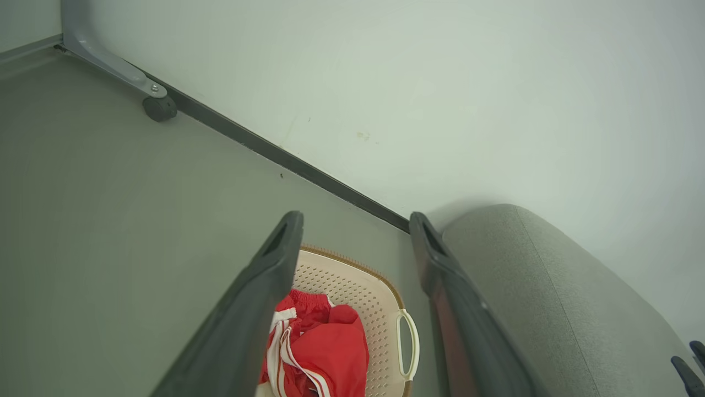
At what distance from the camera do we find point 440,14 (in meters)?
0.462

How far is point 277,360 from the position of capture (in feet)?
1.315

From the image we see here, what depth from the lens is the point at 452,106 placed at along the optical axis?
22.65 inches

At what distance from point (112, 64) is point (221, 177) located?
0.996ft

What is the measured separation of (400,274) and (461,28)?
0.587 meters

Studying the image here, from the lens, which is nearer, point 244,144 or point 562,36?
point 562,36

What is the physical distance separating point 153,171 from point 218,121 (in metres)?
0.208

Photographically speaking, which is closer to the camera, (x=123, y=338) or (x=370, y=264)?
(x=123, y=338)

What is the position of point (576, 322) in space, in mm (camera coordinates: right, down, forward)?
(401, 202, 468)

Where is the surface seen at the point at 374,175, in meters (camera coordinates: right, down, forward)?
(0.055, -0.096, 0.736)

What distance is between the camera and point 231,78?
577 mm

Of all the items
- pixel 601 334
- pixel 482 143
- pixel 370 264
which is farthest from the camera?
pixel 370 264

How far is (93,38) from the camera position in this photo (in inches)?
19.57

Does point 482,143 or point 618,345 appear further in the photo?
point 482,143

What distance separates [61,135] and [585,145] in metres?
1.065

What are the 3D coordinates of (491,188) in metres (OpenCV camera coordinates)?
(0.370, -0.059, 0.720)

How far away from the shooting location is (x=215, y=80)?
58.4 cm

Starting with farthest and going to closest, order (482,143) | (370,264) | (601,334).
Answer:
(370,264) > (482,143) > (601,334)

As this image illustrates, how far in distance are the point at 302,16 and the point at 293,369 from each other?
0.602 m

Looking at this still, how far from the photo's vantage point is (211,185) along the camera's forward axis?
57.1 cm

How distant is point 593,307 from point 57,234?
3.057 feet

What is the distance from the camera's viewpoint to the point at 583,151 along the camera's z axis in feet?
2.003

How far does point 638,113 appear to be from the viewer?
535 mm
